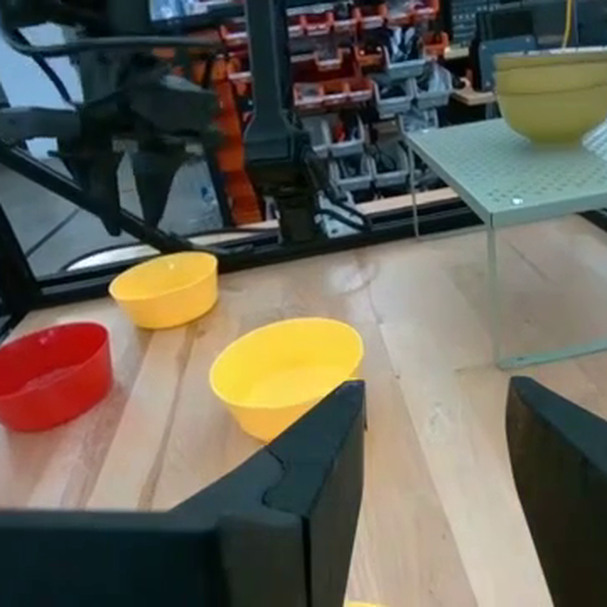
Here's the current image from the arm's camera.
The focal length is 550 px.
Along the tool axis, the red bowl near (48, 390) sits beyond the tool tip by 29.3 centimetres.
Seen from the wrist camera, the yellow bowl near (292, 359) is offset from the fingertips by 8.5 centimetres to the left.
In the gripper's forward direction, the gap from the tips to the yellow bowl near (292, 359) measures 33.1 centimetres.
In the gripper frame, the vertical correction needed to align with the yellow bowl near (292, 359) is 15.4 centimetres down.
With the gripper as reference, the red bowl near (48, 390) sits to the left.
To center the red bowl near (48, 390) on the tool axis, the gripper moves 28.0 centimetres to the left and 16.4 centimetres down.
